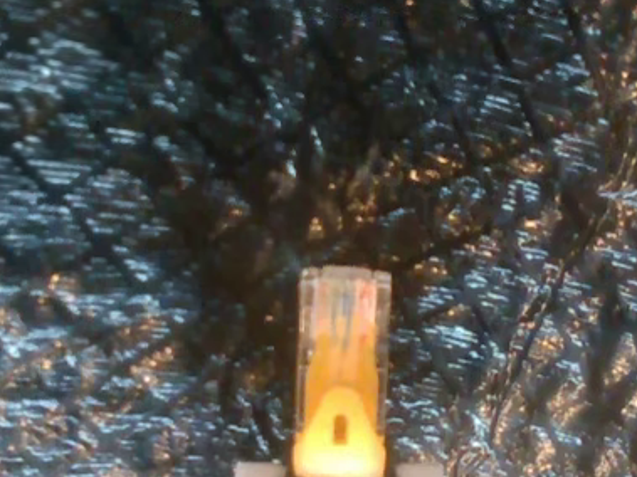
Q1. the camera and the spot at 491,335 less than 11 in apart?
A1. Yes

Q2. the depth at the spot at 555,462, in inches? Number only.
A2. 6.1

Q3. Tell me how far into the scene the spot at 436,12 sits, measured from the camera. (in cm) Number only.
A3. 11.8

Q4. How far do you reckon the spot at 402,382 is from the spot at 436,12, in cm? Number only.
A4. 5.2

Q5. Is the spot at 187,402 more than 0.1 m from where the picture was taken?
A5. Yes

